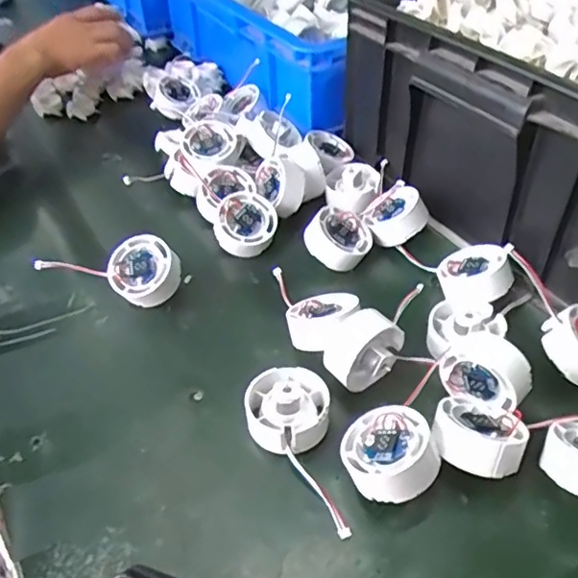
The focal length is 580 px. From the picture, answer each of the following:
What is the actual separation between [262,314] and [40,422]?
0.177 m

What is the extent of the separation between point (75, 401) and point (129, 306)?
0.302 feet

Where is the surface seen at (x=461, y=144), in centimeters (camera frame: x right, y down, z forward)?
(15.5, -13.0, 51.7)

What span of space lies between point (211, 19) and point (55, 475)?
61.2 cm

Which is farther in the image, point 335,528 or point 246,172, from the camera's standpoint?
point 246,172

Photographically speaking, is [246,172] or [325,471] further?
[246,172]

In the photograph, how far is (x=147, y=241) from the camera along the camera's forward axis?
473 mm

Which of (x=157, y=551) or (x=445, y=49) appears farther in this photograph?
(x=445, y=49)

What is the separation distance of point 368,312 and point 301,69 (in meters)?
0.313

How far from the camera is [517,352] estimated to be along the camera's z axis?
14.15 inches

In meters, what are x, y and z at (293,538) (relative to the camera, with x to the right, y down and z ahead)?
(0.003, 0.145, 0.335)

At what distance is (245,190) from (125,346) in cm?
18.3

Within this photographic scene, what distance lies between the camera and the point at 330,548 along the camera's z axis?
0.329 metres

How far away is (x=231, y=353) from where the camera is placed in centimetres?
43.5

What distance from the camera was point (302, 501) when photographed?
35.1 centimetres

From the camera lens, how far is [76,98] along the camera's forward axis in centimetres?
75.0

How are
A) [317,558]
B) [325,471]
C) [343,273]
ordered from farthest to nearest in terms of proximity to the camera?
[343,273] → [325,471] → [317,558]

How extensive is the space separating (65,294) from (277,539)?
273 millimetres

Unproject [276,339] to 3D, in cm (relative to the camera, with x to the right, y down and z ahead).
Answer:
(-0.9, 3.8, 43.9)

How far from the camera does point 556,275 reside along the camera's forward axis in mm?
449

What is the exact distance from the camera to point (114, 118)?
29.91 inches

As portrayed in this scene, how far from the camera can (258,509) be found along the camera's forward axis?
0.351 m

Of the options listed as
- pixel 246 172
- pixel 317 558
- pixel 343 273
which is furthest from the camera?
pixel 246 172
